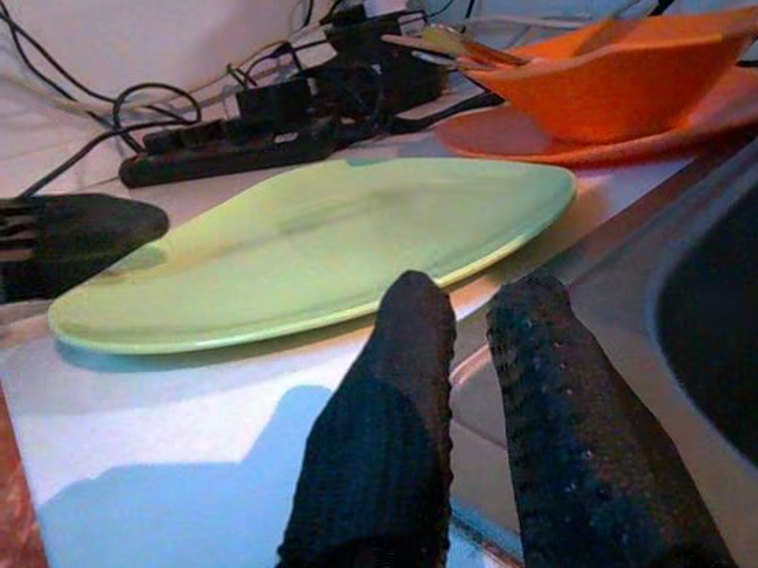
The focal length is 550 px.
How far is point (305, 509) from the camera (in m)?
0.06
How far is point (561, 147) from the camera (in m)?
0.35
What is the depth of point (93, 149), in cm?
65.2
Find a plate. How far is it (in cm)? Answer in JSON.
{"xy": [315, 241], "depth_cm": 28.2}
